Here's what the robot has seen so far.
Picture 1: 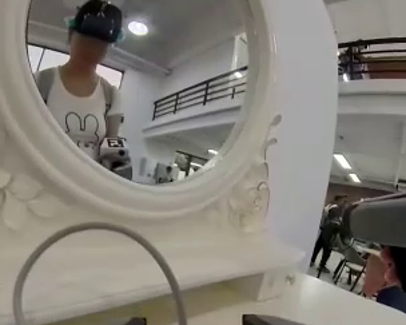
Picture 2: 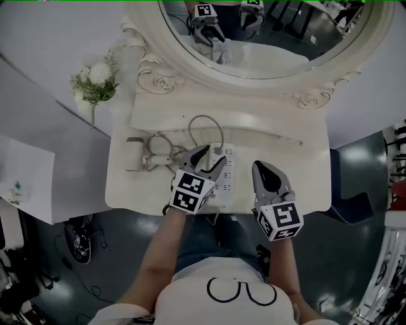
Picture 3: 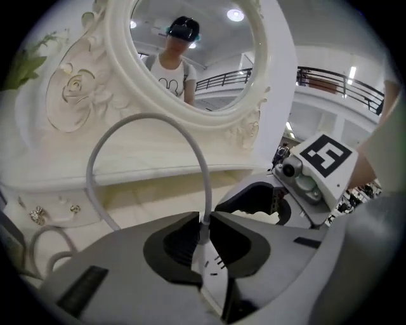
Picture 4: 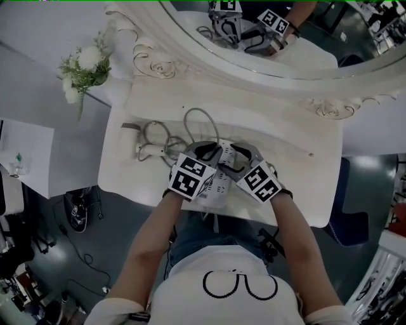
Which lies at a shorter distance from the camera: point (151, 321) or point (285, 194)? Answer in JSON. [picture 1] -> {"value": "point (151, 321)"}
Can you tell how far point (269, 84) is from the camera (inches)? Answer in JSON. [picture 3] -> {"value_in": 11.6}
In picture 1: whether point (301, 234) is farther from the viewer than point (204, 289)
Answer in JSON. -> {"value": true}
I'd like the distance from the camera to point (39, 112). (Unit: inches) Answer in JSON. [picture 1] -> {"value_in": 7.4}
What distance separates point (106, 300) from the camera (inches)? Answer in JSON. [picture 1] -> {"value_in": 5.3}
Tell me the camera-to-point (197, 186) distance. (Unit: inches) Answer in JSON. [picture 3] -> {"value_in": 10.2}
